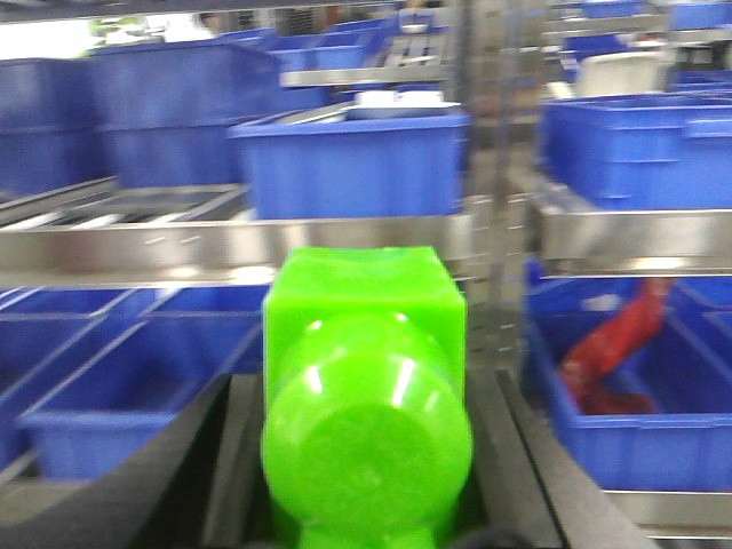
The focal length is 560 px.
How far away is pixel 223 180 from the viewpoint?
4.738 ft

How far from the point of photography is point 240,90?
55.57 inches

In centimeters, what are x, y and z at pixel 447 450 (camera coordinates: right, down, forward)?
(1.5, 3.1, 8.9)

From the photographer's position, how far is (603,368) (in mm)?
1455

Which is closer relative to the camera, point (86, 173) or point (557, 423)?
point (557, 423)

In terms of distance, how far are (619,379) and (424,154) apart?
1006 mm

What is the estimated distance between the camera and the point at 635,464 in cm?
109.5

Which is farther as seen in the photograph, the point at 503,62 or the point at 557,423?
the point at 557,423

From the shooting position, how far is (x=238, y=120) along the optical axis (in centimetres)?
141.0

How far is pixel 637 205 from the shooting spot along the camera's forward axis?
0.902 meters

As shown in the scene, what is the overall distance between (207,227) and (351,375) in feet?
2.788

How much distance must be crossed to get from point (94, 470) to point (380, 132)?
95.4cm

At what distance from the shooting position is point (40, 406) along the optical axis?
48.59 inches

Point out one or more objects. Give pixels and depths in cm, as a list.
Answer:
- bright green block (366,378): 8.8 cm

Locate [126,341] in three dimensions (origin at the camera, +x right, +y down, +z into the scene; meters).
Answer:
(-0.608, 0.247, 1.553)

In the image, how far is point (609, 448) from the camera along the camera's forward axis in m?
1.071

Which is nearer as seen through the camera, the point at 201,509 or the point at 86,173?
the point at 201,509
